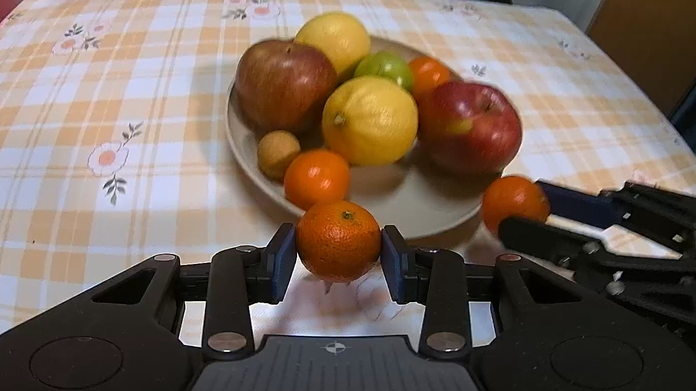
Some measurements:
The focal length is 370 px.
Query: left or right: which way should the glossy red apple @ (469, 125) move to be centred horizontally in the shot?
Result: left
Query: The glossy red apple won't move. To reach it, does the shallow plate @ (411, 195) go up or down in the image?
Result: up
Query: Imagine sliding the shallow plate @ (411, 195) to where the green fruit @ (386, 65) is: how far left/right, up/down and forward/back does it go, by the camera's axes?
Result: 1.3 cm left / 8.8 cm up / 1.8 cm forward
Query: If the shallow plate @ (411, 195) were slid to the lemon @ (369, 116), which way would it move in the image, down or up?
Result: up
